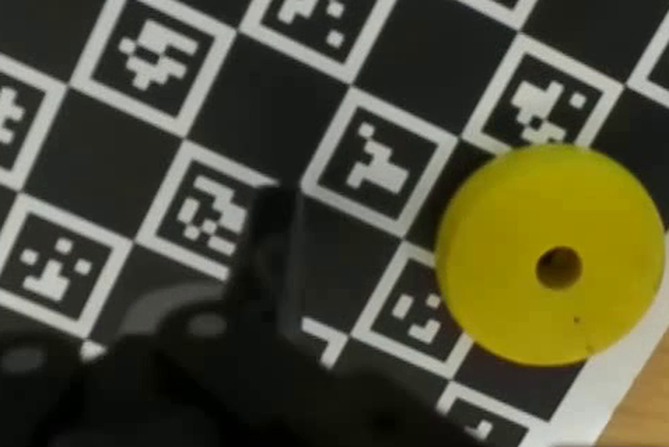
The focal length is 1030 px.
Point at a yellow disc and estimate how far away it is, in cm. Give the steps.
Position in the image: (547, 255)
Edge pixels: (468, 334), (629, 174)
Size in pixels = sqrt((629 - 468)^2 + (334 - 174)^2) = 227 px
Actual size ≈ 3.7 cm
Distance = focal length * actual size / size in pixels = 1030 * 3.7 / 227 = 16.8 cm
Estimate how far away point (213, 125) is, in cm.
16.7
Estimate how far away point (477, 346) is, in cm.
18.2
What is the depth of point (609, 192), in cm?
16.5
